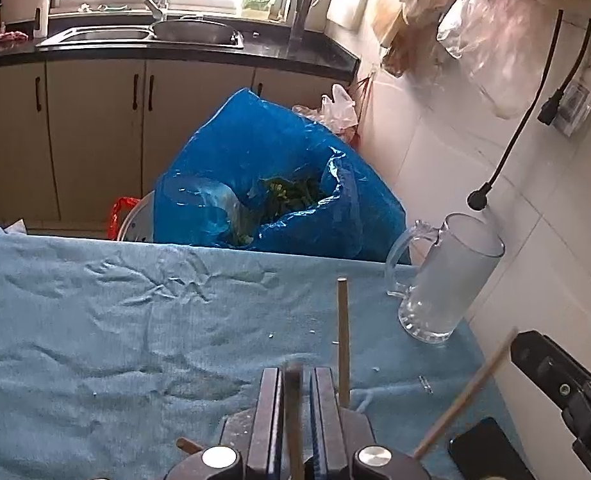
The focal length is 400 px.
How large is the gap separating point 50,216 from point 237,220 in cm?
114.1

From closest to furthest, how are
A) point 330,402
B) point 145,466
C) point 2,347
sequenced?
point 330,402, point 145,466, point 2,347

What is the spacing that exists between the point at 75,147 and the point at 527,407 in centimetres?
152.7

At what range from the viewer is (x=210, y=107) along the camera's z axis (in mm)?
1287

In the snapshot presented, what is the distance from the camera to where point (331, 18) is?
1.440 metres

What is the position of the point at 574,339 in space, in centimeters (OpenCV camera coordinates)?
(38.5, 12.7, 42.9)

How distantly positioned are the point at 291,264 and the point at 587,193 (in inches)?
16.91

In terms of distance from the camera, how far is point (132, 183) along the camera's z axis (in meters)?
1.405

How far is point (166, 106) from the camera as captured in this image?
1254mm

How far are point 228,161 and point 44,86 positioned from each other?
93.4 centimetres

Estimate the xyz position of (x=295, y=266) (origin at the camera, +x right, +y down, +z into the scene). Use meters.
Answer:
(0.000, 0.036, 0.524)

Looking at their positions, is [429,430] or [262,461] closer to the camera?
[262,461]

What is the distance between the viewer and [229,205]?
0.728m

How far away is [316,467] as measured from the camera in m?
0.074

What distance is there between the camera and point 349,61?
1329 mm

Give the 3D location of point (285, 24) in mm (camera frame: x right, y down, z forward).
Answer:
(-46, -996, 1617)

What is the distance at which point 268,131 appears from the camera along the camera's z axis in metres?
0.709

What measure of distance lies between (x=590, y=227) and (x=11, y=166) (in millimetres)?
1741

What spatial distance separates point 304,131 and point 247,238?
232 millimetres

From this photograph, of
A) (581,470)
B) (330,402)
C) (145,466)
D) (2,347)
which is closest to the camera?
(330,402)

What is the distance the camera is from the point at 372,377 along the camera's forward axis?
0.408 meters

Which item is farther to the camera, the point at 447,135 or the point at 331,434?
the point at 447,135

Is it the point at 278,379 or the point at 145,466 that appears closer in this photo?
the point at 278,379
